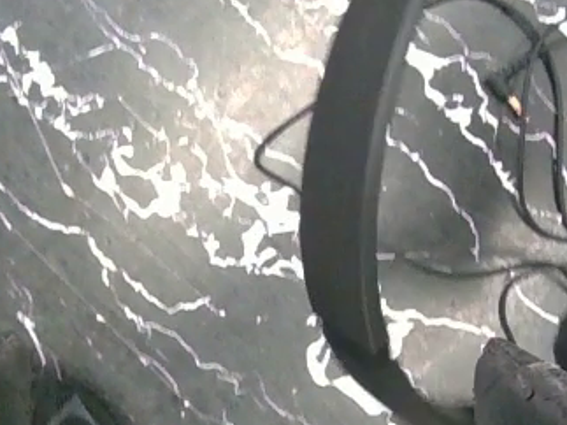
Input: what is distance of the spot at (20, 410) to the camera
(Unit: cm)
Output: In camera coordinates, the spot at (20, 410) has a depth of 13.5 cm.
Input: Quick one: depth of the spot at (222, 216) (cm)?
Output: From the viewpoint of this photo, the spot at (222, 216) is 36.5 cm away.
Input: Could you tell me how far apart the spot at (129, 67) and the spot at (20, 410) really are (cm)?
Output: The direct distance between the spot at (129, 67) and the spot at (20, 410) works out to 25.1 cm.
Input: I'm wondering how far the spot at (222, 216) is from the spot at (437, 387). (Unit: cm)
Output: The actual distance between the spot at (437, 387) and the spot at (222, 216) is close to 13.4 cm.
